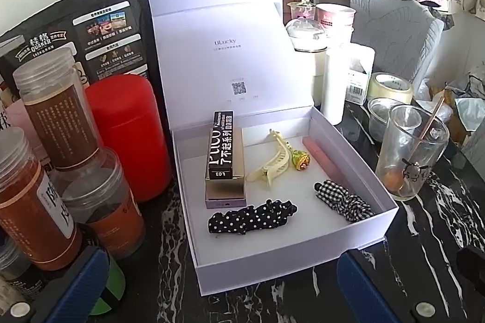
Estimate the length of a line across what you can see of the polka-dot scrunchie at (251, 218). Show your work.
Actual size ≈ 10.4 cm
Edges: (208, 226), (297, 208)
Apparent size = √((297 − 208)² + (226 − 208)²) = 91 px
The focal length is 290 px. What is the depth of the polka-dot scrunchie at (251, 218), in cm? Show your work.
Depth = focal length × actual size ÷ apparent size = 290 × 10.4 ÷ 91 = 33.1 cm
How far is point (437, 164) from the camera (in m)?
0.375
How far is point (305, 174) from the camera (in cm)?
38.5
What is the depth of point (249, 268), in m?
0.254
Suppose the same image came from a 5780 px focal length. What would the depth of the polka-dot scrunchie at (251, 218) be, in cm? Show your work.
Depth = focal length × actual size ÷ apparent size = 5780 × 10.4 ÷ 91 = 660.6 cm
